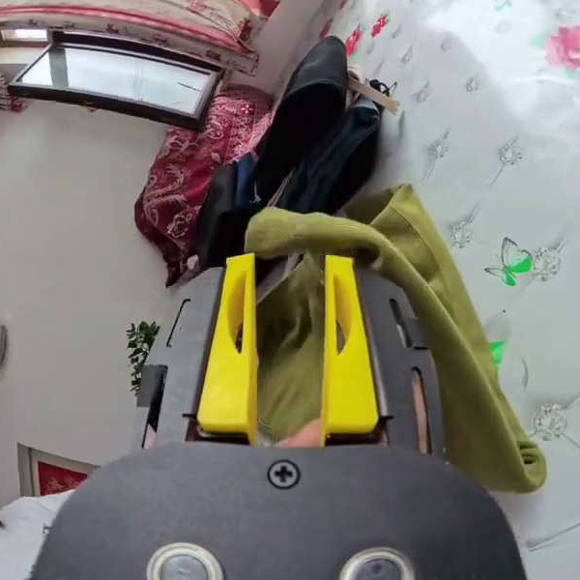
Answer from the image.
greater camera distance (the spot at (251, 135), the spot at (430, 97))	the spot at (251, 135)
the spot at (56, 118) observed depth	143 cm
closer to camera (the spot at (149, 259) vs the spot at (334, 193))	the spot at (334, 193)
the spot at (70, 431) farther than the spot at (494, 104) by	100 cm
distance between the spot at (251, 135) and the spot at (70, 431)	227 cm
